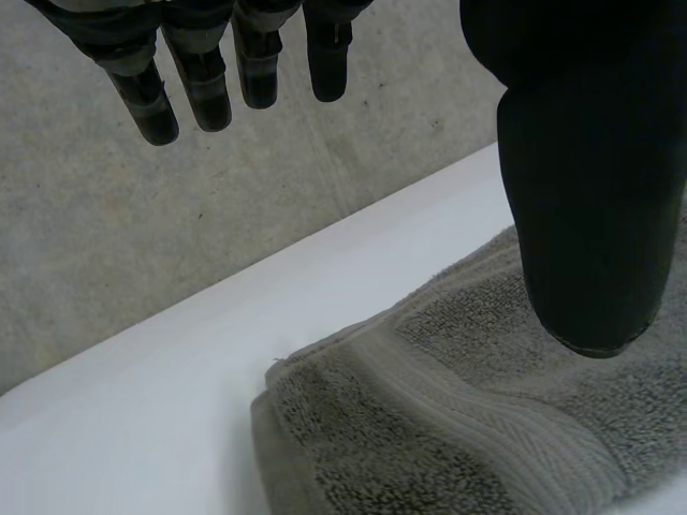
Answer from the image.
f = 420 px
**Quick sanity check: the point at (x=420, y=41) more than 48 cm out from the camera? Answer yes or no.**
yes

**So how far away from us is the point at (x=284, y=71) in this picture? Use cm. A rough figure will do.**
61 cm

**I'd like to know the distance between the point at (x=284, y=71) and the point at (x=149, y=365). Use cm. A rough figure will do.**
44 cm

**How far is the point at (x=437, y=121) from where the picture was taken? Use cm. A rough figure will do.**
72 cm

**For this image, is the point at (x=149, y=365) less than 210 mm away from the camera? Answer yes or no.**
no

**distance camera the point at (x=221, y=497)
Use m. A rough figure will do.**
0.23 m

